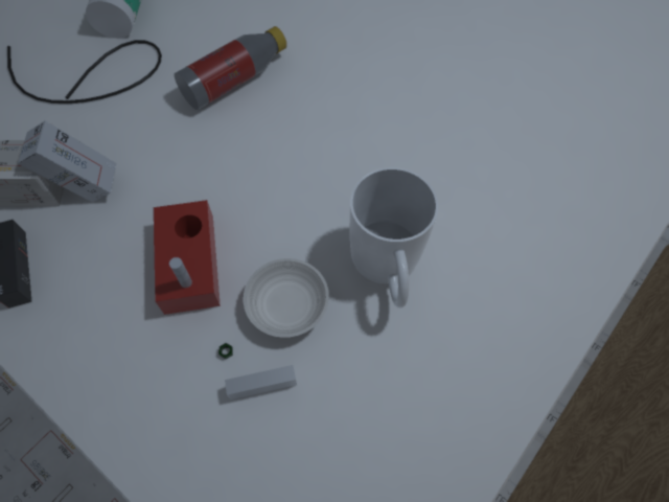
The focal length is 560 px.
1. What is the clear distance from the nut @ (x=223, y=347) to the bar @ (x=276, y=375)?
25 millimeters
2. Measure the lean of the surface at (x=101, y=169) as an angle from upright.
33 degrees
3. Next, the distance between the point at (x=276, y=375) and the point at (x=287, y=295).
88 millimeters
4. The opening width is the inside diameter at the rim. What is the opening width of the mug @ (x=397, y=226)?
75 millimeters
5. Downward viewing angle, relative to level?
62 degrees
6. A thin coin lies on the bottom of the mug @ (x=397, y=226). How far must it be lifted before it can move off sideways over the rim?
90 millimeters
